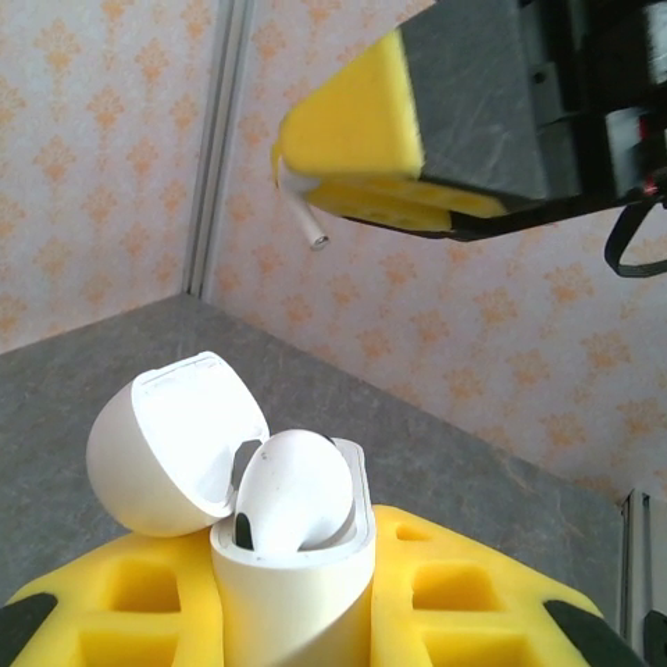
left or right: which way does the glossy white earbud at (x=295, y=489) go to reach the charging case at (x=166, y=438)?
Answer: left
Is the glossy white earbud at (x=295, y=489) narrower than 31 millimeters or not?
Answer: Yes
